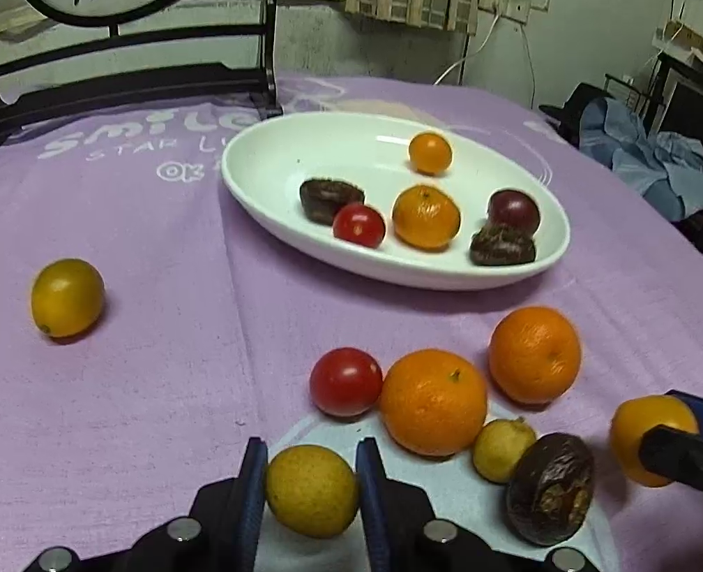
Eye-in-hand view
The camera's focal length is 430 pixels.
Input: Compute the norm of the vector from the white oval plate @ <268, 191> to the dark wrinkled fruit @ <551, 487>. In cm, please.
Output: 26 cm.
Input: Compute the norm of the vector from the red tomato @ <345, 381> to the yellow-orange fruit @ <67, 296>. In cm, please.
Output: 13 cm.
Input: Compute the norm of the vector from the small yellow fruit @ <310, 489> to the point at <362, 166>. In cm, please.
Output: 31 cm.
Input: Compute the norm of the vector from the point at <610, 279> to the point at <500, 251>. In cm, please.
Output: 12 cm.
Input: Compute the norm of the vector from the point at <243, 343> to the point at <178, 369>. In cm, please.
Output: 3 cm.
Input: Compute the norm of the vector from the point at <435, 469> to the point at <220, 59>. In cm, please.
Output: 108 cm.
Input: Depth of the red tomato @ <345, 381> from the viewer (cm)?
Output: 16 cm.
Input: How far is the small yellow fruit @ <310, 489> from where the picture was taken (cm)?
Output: 10 cm.
